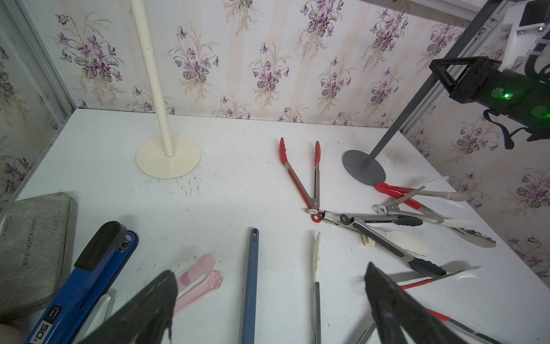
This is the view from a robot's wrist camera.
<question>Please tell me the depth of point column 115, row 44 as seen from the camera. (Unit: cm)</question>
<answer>43.6 cm</answer>
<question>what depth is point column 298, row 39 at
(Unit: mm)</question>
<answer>541 mm</answer>
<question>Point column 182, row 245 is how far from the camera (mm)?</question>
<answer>344 mm</answer>
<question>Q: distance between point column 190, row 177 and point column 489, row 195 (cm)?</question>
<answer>92.1 cm</answer>
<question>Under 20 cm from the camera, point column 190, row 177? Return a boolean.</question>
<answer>false</answer>
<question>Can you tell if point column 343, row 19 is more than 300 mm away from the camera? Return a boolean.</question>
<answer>true</answer>
